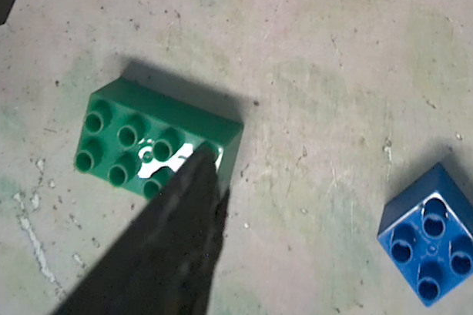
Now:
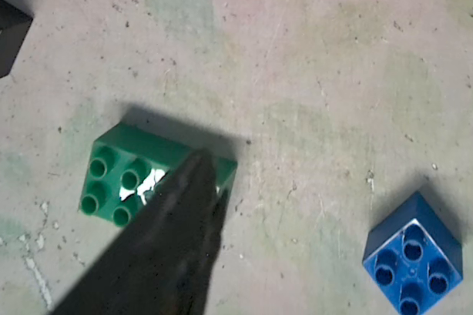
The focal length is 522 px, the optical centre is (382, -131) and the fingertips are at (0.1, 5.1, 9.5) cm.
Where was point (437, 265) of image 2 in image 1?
[461, 243]
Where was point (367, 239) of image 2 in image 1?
[383, 212]
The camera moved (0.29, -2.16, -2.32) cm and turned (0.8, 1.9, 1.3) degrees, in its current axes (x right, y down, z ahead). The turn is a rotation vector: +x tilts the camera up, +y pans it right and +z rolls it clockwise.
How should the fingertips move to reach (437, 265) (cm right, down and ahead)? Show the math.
In image 1: (461, 243)
Lens distortion: small, but non-square pixels can throw off triangulation
Depth by eye ≈ 22.2 cm
Right of the camera ≈ 2.3 cm
Down from the camera ≈ 15.7 cm
Offset = (right, down, depth) - fingertips = (2.3, 15.7, 22.2) - (0.1, 5.1, 9.5) = (2.2, 10.6, 12.7) cm
Would closing now pinch that exact spot? no
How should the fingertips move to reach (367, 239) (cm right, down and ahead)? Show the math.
In image 1: (383, 212)
Lens distortion: small, but non-square pixels can throw off triangulation
Depth by eye ≈ 24.1 cm
Right of the camera ≈ -0.7 cm
Down from the camera ≈ 15.9 cm
Offset = (right, down, depth) - fingertips = (-0.7, 15.9, 24.1) - (0.1, 5.1, 9.5) = (-0.8, 10.8, 14.6) cm
Would closing now pinch that exact spot? no
